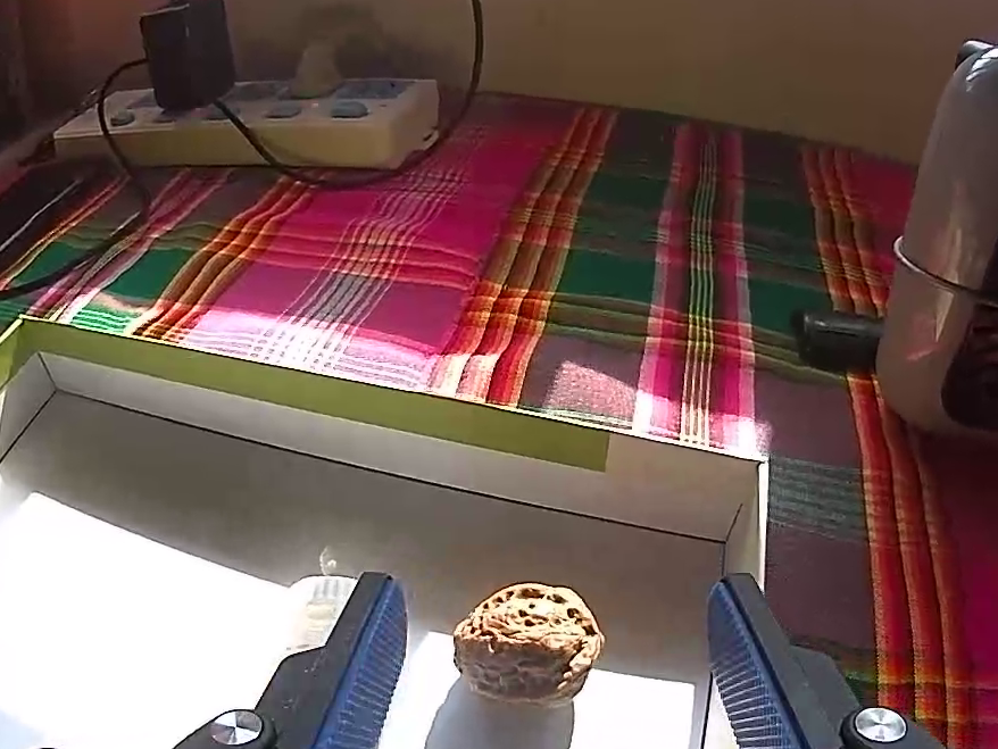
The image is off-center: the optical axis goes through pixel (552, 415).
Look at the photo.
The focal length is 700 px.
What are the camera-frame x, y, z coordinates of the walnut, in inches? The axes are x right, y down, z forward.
(-0.1, 1.8, 5.3)

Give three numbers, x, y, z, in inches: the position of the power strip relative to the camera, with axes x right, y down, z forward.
(-3.5, -5.8, 12.8)

